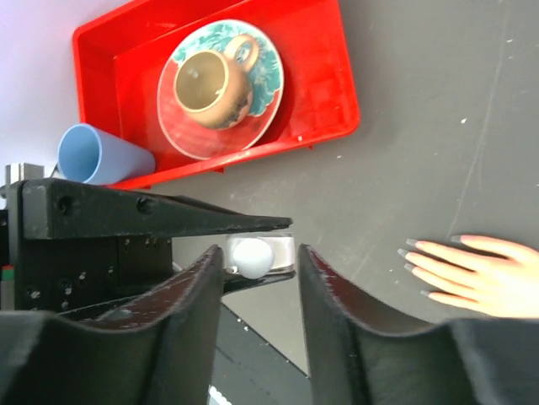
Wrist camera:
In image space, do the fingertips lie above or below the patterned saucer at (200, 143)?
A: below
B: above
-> A
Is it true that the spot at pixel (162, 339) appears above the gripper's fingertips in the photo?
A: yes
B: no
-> B
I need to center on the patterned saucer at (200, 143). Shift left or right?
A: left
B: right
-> A
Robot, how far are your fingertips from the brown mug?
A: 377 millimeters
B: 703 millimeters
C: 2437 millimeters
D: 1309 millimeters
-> A
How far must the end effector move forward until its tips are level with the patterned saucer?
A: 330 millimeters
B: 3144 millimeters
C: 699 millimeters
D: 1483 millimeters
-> A
